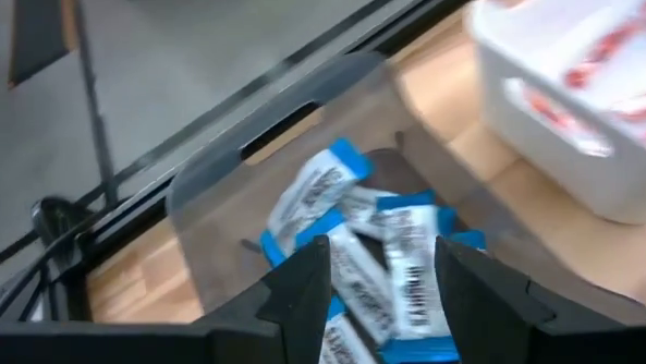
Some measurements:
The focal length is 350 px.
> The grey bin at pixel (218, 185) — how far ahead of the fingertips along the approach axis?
10.6 centimeters
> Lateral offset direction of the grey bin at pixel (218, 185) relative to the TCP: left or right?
left
